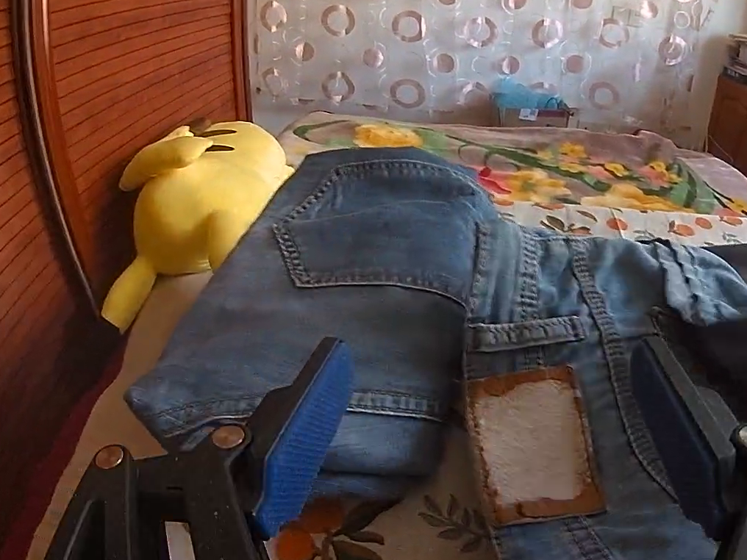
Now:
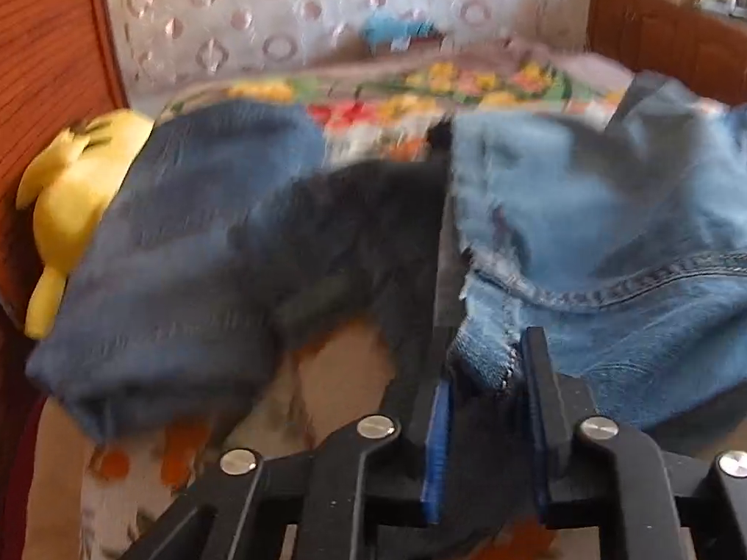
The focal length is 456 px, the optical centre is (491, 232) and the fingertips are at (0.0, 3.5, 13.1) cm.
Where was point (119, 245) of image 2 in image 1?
[266, 279]
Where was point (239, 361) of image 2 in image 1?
[412, 453]
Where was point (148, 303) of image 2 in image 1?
[308, 360]
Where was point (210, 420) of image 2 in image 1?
[348, 506]
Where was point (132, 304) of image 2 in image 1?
[287, 357]
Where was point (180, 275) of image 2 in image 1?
[350, 337]
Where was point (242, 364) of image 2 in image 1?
[414, 457]
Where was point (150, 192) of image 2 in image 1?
[306, 228]
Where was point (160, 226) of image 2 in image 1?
[322, 273]
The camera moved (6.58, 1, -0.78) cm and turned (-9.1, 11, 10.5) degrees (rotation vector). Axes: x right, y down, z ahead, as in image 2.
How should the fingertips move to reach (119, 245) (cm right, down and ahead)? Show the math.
In image 1: (266, 279)
Lens distortion: too large to triangulate
Depth by eye ≈ 20.5 cm
Right of the camera ≈ -22.3 cm
Down from the camera ≈ 0.8 cm
Offset = (right, down, depth) - fingertips = (-22.3, 0.8, 20.5) - (0.0, 3.5, 13.1) = (-22.3, -2.7, 7.4) cm
Between the fingers? no
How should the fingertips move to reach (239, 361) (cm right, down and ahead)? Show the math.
In image 1: (412, 453)
Lens distortion: too large to triangulate
Depth by eye ≈ 18.1 cm
Right of the camera ≈ -11.6 cm
Down from the camera ≈ 6.0 cm
Offset = (right, down, depth) - fingertips = (-11.6, 6.0, 18.1) - (0.0, 3.5, 13.1) = (-11.6, 2.5, 5.0) cm
Between the fingers? no
